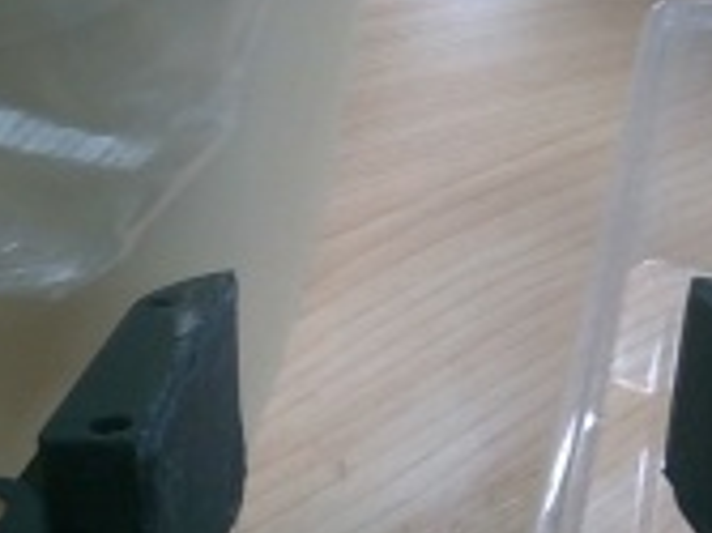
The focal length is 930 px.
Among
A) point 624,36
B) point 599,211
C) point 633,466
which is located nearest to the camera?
point 633,466

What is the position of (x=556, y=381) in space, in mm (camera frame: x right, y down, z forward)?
(45, 26, 205)

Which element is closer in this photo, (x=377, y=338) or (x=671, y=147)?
(x=377, y=338)

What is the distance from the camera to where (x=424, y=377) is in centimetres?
20.2

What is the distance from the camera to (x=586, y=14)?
0.32 meters

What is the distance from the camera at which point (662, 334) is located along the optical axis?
218 millimetres

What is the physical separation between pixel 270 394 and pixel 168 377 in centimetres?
11.4

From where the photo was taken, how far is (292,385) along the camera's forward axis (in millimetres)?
197

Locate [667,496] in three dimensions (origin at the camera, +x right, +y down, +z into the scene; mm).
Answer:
(64, 47, 186)

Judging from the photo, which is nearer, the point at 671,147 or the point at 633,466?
the point at 633,466

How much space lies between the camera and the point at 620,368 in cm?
21.0

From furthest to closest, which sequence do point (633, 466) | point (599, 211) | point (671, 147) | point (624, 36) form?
point (624, 36) → point (671, 147) → point (599, 211) → point (633, 466)

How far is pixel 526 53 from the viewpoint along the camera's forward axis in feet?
0.98

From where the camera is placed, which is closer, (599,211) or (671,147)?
(599,211)

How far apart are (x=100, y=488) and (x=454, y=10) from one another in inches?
10.59

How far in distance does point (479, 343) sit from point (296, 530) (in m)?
0.06

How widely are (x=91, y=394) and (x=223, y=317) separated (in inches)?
0.94

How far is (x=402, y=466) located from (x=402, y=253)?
62 millimetres

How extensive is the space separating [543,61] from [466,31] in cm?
2.7

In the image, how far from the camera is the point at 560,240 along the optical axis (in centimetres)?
23.8

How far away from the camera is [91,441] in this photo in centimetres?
7.1

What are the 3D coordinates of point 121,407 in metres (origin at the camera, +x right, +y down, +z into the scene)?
(-0.019, 0.012, 0.076)

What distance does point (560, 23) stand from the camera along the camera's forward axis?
31.6 centimetres
